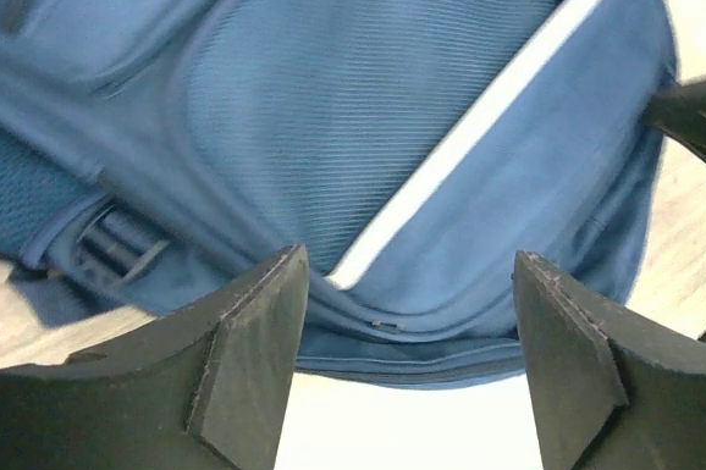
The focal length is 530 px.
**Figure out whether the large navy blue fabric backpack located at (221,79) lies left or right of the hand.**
left

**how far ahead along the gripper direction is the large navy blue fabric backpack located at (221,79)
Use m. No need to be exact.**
0.08 meters

